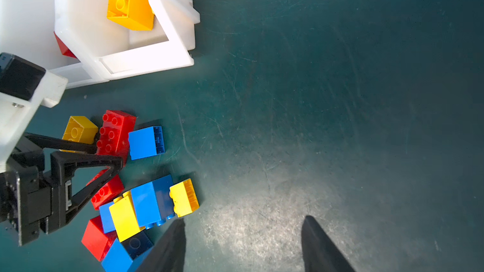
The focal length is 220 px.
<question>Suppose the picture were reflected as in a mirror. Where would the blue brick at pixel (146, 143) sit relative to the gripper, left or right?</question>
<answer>Right.</answer>
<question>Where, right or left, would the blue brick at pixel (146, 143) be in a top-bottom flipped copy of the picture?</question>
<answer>Left.</answer>
